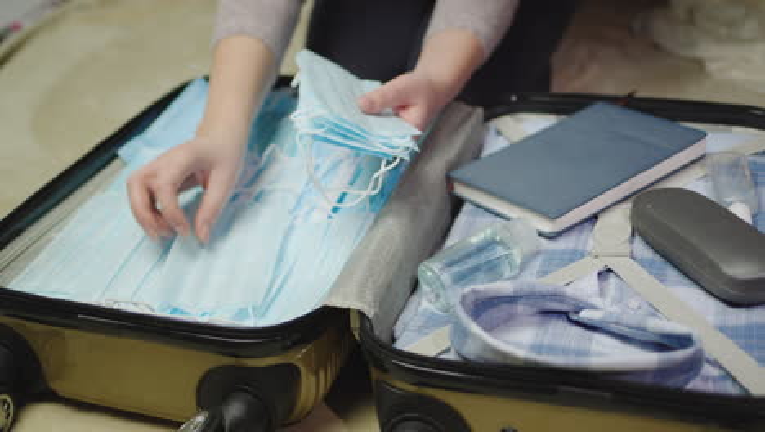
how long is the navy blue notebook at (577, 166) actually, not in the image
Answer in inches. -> Approximately 7.9 inches.
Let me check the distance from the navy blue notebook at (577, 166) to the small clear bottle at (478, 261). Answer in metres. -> About 0.130 metres, straight-line.
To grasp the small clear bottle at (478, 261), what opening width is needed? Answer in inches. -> Best guess: 1.4 inches.
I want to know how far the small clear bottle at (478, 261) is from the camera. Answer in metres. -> 0.839 metres.
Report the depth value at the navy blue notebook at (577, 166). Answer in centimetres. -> Maybe 90.6 centimetres.
